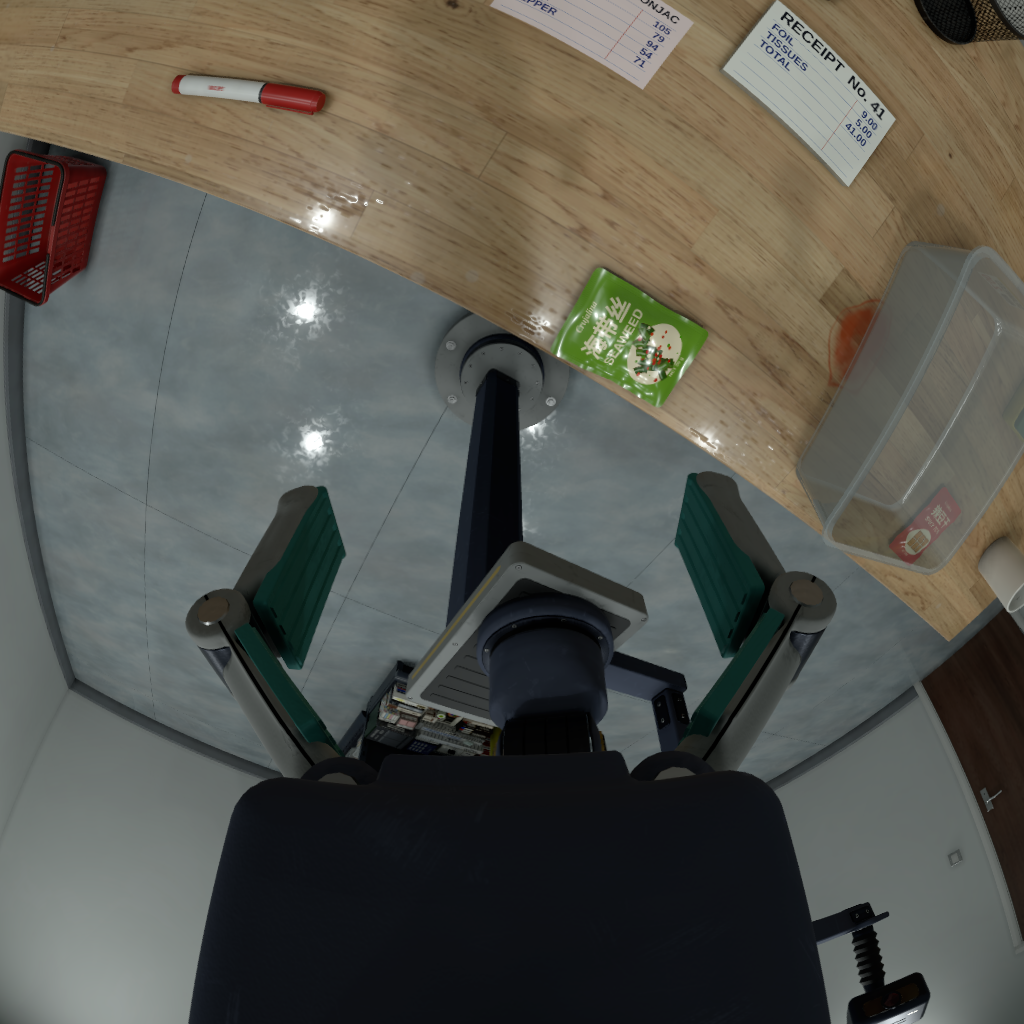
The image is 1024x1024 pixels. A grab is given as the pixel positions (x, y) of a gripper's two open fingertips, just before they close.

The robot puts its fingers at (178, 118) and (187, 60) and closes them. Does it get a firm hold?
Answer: No

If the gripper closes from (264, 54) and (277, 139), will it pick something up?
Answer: Yes

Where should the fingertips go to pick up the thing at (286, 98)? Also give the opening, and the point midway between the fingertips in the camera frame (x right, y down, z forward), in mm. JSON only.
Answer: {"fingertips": [[240, 113], [255, 69]], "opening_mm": 38, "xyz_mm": [-199, -317, 246]}

